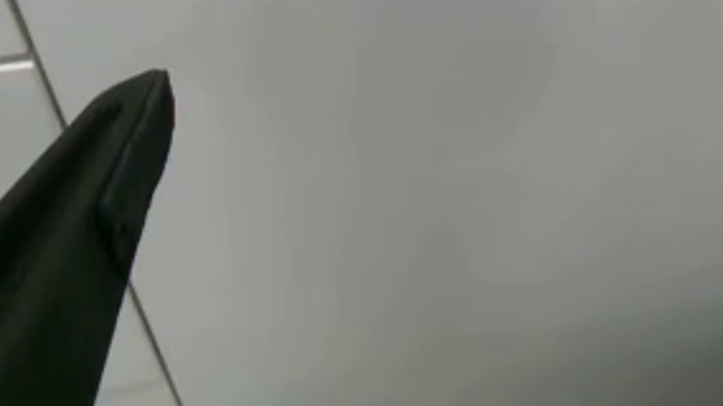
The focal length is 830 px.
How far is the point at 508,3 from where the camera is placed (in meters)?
0.27

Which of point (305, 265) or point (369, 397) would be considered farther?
point (369, 397)

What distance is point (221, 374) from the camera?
39.4 cm

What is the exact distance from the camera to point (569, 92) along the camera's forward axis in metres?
0.31

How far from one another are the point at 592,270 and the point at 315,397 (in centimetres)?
15.3

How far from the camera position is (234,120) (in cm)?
28.4

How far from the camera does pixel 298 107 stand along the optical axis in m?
0.29

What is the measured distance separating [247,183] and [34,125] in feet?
0.25

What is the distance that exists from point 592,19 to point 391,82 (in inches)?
2.96

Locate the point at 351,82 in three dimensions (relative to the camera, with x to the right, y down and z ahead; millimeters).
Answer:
(-3, -41, 283)

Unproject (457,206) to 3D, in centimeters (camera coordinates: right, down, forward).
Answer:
(4.0, 0.2, 34.5)

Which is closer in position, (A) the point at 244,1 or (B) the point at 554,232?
(A) the point at 244,1

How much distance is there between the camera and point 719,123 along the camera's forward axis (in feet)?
1.13

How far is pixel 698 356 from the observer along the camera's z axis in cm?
51.1

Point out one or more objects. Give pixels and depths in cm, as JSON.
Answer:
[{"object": "shut door", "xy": [386, 315], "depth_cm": 39.1}]

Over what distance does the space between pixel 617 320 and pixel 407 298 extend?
14.0cm

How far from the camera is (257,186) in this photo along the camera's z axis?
31.0 centimetres
